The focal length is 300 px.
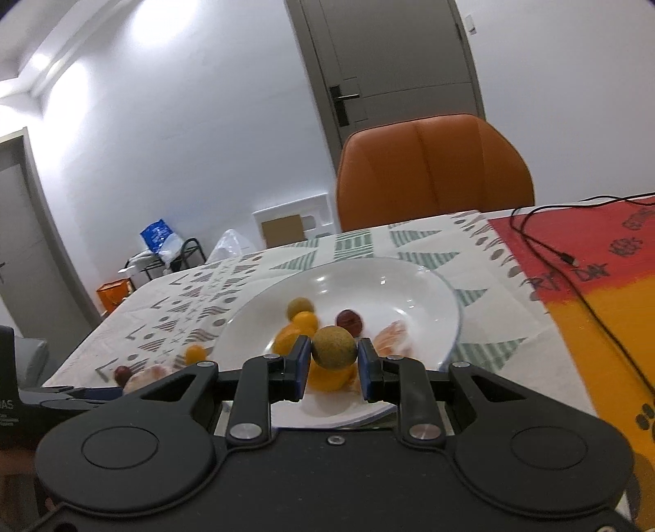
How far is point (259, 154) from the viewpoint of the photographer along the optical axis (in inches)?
64.01

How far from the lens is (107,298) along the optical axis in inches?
81.66

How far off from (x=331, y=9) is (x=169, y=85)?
1070mm

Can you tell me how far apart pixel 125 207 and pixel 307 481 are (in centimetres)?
244.0

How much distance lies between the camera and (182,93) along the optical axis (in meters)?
1.464

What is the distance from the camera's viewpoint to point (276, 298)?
0.315 metres

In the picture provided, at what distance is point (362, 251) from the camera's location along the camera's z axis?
1.394 feet

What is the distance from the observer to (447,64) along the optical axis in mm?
1275

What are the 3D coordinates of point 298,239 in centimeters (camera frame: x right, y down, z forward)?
(-22.1, -18.0, 177.6)

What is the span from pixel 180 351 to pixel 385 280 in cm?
23.8

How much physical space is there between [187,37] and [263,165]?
1.016 m

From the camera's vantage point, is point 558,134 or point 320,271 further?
point 558,134

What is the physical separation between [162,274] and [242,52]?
5.205 ft

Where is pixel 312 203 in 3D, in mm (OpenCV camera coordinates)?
(-138, -381, 1706)

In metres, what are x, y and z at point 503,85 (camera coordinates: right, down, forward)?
(0.758, -0.836, 1.043)

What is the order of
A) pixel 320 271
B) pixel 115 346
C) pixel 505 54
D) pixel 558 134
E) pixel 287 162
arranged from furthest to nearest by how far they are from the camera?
pixel 287 162
pixel 505 54
pixel 558 134
pixel 115 346
pixel 320 271

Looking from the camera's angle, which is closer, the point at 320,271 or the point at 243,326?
the point at 243,326

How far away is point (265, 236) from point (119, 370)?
155.1 cm

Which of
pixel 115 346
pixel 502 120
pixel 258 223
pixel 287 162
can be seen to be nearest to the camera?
pixel 115 346

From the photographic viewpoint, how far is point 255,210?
5.849ft

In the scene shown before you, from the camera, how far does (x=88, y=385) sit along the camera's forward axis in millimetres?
285

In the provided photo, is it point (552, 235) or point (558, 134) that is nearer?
point (552, 235)

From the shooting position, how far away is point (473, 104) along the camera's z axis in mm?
1361
